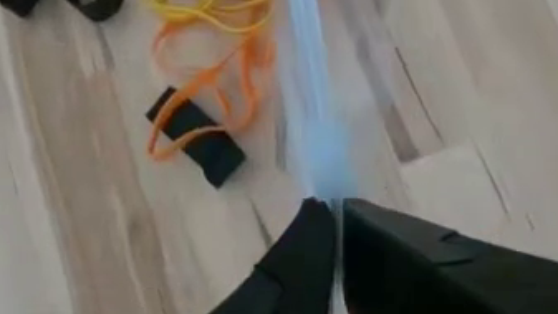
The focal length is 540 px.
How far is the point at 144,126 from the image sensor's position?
0.265m

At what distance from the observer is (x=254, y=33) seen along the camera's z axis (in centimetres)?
25.9

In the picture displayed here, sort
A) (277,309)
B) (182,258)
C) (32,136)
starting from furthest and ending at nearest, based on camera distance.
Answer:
(32,136) > (182,258) > (277,309)

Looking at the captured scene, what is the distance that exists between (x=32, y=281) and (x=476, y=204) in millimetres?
214

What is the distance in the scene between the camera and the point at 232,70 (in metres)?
0.259

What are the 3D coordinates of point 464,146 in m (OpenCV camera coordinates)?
(0.082, -0.005, 0.235)

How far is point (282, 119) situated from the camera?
25.2cm

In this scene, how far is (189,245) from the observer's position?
0.254 m

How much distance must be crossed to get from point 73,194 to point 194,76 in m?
0.084

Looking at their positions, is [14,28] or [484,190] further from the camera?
[14,28]

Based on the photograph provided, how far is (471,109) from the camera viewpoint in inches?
9.30

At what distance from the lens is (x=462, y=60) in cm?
23.9

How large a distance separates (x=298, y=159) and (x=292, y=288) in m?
0.182

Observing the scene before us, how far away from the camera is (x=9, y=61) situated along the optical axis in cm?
28.4

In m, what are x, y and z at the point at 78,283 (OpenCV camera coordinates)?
(-0.097, 0.061, 0.263)

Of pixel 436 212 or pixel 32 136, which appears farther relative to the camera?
pixel 32 136

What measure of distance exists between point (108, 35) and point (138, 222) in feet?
0.321

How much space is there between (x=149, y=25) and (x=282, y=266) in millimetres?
223

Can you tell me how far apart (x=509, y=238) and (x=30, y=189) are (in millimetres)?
229

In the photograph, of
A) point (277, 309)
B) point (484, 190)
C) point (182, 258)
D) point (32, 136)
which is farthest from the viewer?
point (32, 136)

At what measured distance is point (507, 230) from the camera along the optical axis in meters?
0.228

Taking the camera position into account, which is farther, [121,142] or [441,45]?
[121,142]

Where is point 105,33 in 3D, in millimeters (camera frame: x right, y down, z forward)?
(-90, -64, 275)
